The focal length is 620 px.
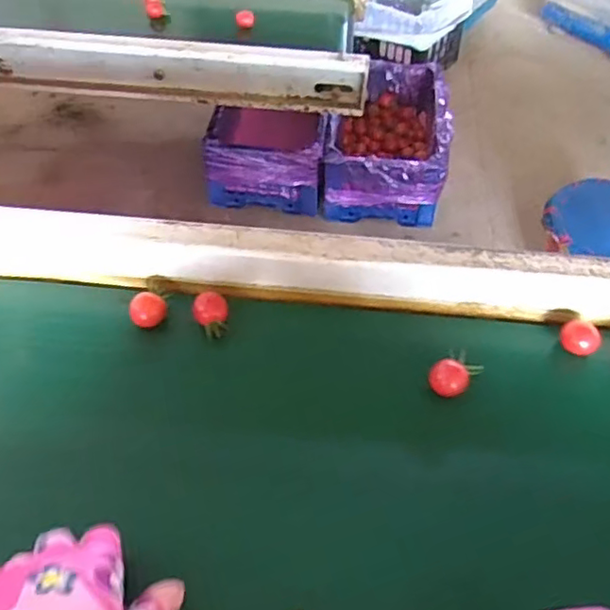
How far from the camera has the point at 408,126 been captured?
4.889 ft

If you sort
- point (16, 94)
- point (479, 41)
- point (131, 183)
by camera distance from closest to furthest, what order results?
1. point (131, 183)
2. point (16, 94)
3. point (479, 41)

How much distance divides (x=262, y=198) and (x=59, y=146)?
0.521 metres

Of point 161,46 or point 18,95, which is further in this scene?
point 18,95

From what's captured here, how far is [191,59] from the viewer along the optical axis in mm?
1126

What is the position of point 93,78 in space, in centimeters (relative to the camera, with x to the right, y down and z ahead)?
(-40.3, -43.0, 118.7)

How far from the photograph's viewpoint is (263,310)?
0.554 m

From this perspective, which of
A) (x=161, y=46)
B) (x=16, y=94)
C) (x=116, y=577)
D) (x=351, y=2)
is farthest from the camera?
(x=16, y=94)

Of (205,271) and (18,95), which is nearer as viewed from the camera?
(205,271)

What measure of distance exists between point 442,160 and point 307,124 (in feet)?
1.084

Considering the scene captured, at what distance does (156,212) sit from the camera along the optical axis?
1430mm

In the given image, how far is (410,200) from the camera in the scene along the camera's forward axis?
1298mm

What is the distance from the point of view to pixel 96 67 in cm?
116.6

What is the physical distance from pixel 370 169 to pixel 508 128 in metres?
0.623

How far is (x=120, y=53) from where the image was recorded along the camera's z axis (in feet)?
3.738

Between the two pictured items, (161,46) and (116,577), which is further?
(161,46)

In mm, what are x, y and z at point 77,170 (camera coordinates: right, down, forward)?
(-528, -313, 1451)

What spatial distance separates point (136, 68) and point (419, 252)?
33.51 inches

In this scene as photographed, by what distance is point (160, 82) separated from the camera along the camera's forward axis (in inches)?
46.40

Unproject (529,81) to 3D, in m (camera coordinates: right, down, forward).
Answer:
(0.602, -0.599, 1.675)

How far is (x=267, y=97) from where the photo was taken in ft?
3.816

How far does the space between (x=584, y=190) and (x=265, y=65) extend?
639 millimetres

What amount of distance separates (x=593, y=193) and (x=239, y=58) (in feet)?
2.296
